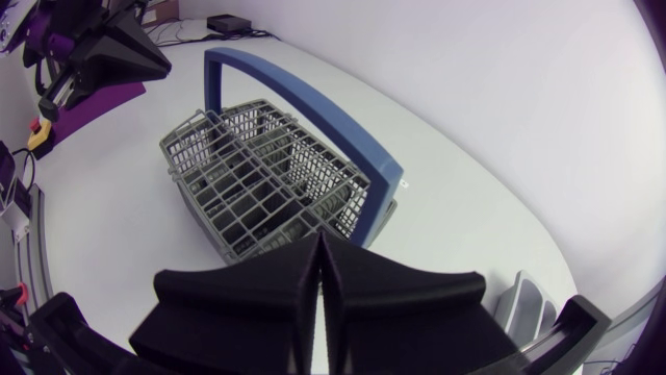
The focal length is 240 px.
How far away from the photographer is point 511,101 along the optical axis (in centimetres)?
40.9

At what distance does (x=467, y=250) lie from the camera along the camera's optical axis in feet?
1.112

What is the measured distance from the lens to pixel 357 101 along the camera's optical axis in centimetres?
57.9

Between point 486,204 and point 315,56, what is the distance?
2.295 ft

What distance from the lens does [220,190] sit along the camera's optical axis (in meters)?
0.200

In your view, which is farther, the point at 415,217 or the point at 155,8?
the point at 155,8

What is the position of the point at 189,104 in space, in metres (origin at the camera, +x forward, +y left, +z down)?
(0.453, 0.298, -0.158)

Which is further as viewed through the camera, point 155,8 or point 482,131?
point 155,8

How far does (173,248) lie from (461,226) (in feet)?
1.517

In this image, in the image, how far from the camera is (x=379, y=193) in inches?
4.68

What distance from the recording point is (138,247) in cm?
23.7

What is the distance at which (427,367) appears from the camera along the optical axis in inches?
1.03

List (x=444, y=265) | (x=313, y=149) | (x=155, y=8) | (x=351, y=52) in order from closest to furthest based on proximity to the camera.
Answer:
(x=313, y=149), (x=444, y=265), (x=351, y=52), (x=155, y=8)

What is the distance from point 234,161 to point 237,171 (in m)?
0.012

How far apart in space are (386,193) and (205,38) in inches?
38.42

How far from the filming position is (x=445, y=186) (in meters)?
0.433

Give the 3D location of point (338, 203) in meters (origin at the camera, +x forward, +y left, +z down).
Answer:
(0.230, -0.015, 0.027)

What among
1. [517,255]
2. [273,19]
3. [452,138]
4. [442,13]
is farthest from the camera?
[273,19]

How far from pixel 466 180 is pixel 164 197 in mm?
584

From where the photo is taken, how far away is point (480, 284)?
0.036 metres

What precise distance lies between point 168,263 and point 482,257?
48.9 centimetres

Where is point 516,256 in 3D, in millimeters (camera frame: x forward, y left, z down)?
(343, -396, 167)

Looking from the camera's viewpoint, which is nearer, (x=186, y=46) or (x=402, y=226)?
(x=402, y=226)
